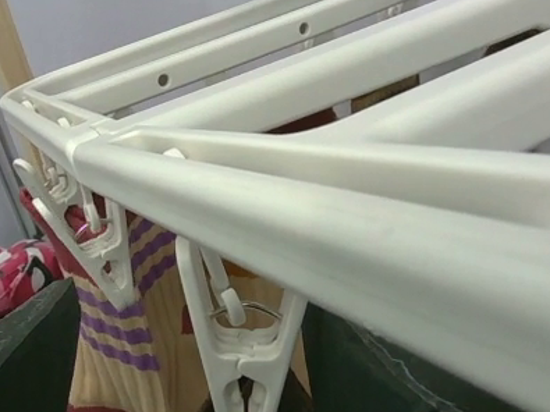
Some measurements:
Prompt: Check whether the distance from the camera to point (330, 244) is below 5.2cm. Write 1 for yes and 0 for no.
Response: 0

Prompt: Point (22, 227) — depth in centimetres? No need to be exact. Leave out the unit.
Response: 95

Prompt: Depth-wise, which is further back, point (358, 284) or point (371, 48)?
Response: point (371, 48)

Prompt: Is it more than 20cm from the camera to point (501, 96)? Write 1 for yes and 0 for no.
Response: 0

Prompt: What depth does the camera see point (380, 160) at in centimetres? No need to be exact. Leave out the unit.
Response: 10

